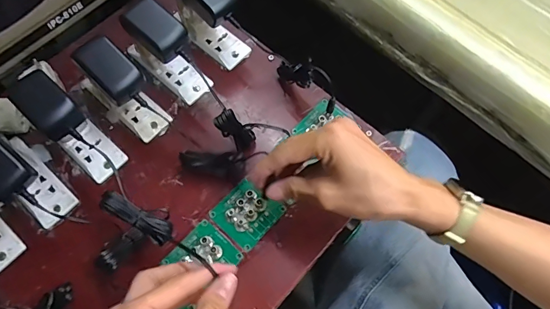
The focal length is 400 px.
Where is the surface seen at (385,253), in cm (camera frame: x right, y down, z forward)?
(13.8, 12.5, 49.5)

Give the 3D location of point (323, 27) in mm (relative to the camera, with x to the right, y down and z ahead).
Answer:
(76, -199, 624)

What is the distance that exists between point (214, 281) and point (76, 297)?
182mm

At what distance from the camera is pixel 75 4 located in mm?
522

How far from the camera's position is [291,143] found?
34.8cm

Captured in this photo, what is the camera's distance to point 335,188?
1.099 ft

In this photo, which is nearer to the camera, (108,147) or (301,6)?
(108,147)

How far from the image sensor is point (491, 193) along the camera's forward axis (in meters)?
0.54

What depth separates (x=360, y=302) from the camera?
47.9 cm

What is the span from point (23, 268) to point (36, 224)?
0.150 ft

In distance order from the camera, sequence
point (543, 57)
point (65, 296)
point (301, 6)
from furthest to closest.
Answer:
point (301, 6), point (543, 57), point (65, 296)

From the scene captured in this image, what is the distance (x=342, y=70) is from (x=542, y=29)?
273 millimetres

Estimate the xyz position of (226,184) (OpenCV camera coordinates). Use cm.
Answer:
(-5.6, 3.5, 46.1)

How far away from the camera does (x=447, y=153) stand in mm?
565

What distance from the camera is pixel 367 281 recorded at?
48.6 cm

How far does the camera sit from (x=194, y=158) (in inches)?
17.64

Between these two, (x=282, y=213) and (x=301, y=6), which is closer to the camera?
(x=282, y=213)

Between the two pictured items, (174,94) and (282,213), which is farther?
(174,94)

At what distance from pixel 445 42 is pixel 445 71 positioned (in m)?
0.04

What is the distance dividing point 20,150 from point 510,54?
57.0 cm

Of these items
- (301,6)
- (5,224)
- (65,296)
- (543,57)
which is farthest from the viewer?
(301,6)

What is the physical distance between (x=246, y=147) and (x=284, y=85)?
4.18 inches

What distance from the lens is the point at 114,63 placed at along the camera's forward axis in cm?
40.7
